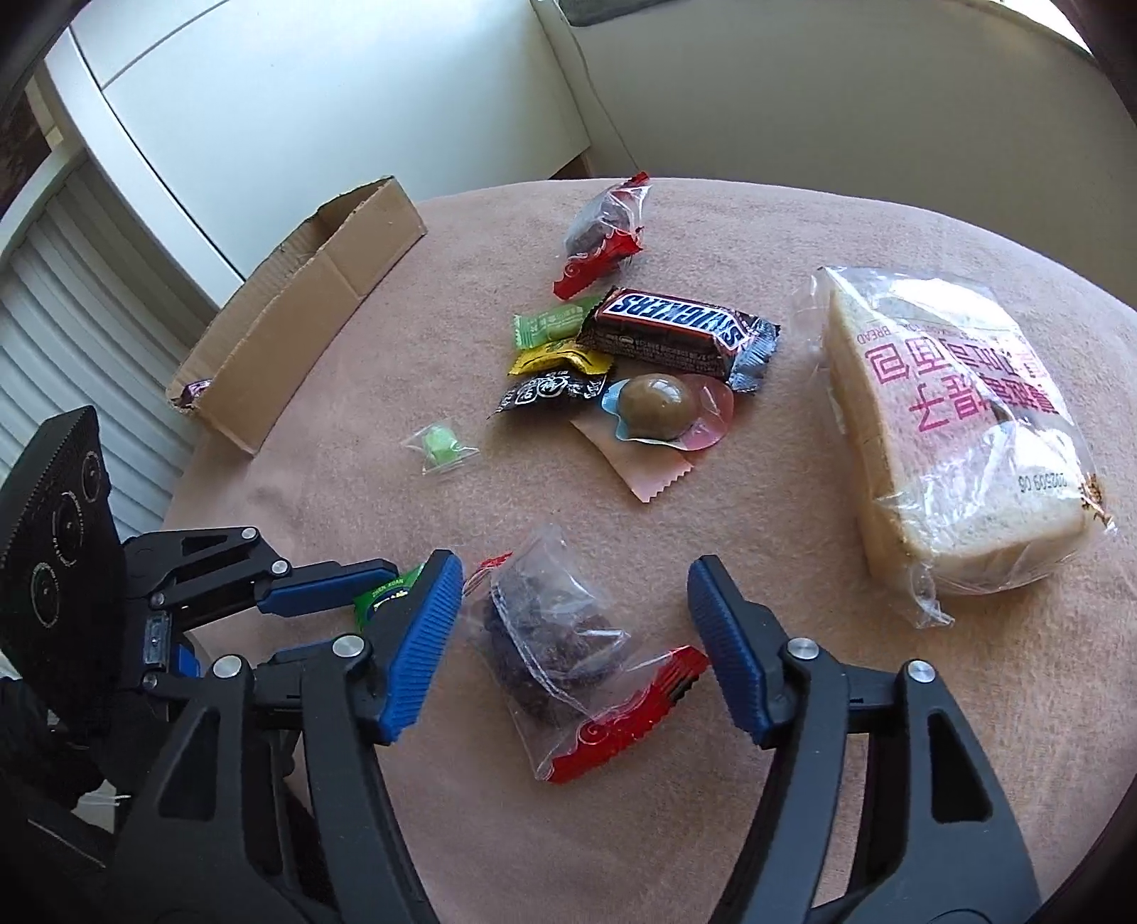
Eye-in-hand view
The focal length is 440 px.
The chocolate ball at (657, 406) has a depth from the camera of 5.6 inches.
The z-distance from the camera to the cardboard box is 9.9 inches.
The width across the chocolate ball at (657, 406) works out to 1.1 inches.
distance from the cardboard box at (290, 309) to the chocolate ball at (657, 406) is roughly 10.4 inches
